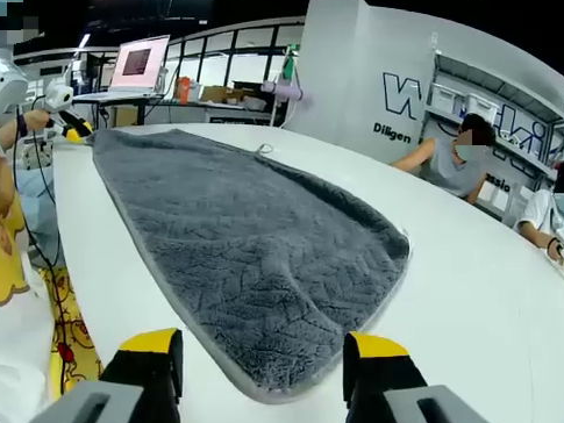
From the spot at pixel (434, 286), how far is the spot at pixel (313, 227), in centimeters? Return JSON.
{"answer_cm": 17.3}
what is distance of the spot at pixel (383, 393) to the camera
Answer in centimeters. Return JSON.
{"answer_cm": 5.5}
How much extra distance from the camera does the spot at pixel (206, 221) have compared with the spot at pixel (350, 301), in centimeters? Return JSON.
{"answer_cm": 7.2}
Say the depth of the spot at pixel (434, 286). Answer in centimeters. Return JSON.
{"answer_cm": 24.7}
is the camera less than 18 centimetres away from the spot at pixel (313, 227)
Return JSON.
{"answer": false}
